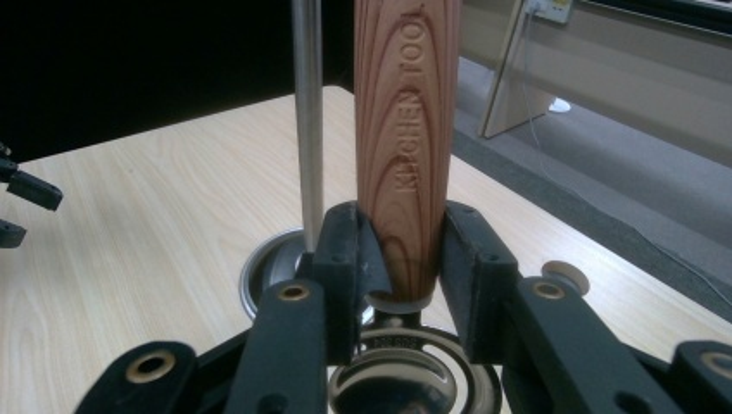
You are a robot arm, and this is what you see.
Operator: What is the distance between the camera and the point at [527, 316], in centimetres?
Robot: Roughly 6.6 cm.
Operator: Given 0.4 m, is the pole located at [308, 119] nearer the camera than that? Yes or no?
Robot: yes
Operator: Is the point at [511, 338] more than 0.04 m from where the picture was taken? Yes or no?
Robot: yes
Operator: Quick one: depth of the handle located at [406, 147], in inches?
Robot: 3.5 in from the camera.
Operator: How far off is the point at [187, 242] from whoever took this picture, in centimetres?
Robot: Roughly 40.4 cm from the viewpoint.
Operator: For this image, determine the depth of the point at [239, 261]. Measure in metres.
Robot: The depth is 0.389 m.
